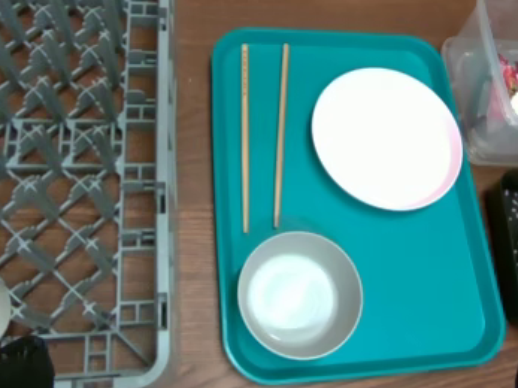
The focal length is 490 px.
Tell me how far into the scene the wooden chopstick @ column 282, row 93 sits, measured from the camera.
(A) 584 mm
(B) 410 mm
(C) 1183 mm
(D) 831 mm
A
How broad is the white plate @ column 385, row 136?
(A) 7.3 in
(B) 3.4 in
A
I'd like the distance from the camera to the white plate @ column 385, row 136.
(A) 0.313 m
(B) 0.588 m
B
